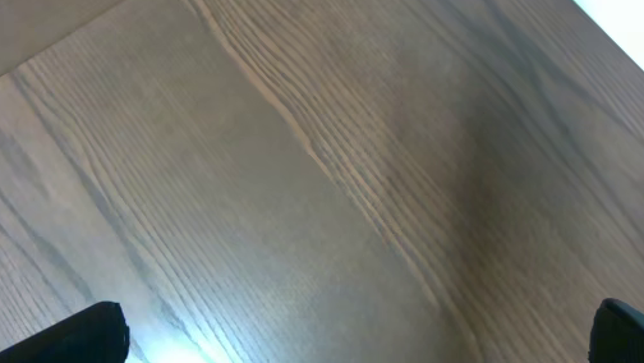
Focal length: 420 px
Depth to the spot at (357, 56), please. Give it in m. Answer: ~0.448 metres.
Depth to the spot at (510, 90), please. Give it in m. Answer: ~0.451 metres.
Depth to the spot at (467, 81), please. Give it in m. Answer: ~0.450 metres.
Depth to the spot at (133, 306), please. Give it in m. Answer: ~0.378 metres.
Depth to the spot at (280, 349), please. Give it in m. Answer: ~0.378 metres.
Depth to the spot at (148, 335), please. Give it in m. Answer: ~0.374 metres.
